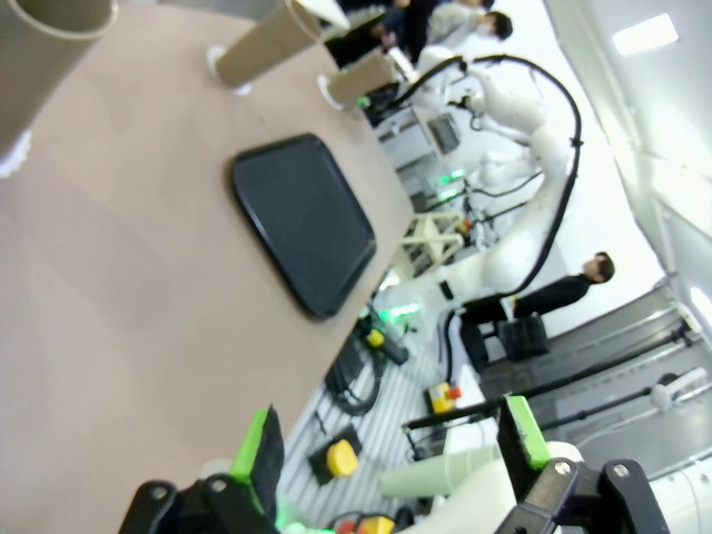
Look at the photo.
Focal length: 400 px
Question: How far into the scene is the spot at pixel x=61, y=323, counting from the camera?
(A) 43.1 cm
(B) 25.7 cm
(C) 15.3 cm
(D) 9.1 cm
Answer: B

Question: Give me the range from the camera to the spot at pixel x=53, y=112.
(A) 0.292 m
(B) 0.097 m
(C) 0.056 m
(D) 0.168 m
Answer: A

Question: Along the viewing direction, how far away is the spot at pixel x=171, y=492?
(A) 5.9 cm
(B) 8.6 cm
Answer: B

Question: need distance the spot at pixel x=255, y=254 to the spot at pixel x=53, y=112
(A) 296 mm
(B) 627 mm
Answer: A

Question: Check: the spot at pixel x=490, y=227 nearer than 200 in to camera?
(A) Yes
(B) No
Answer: A

